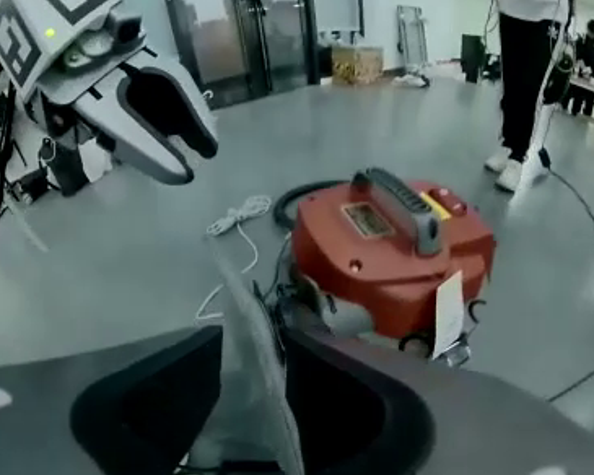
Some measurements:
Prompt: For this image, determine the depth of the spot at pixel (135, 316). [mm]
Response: ~737 mm.

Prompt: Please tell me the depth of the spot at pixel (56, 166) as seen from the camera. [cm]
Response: ~122.9 cm.

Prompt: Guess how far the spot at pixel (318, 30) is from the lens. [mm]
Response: ~2630 mm.

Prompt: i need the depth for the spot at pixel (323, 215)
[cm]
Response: ~31.3 cm.

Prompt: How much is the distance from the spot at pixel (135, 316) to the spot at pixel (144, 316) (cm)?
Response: ~3.4 cm.

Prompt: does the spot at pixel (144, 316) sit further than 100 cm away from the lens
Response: Nope.

